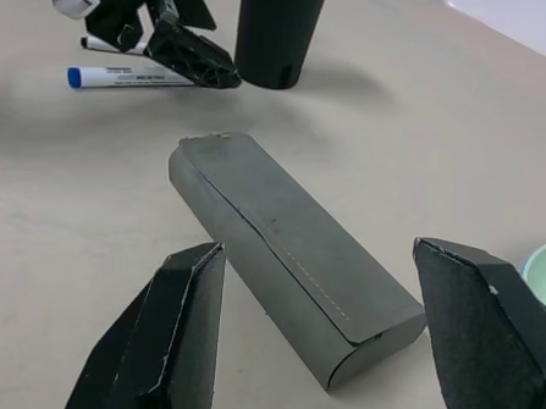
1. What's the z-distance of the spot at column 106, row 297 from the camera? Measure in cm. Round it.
Somewhere near 20 cm.
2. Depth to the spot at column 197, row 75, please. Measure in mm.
I'd say 326 mm.
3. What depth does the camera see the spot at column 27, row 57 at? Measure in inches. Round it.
About 14 in.
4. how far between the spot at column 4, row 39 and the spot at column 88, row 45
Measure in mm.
Just about 65 mm.
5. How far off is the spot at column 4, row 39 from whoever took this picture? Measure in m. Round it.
The depth is 0.38 m.
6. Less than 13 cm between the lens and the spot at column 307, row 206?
No
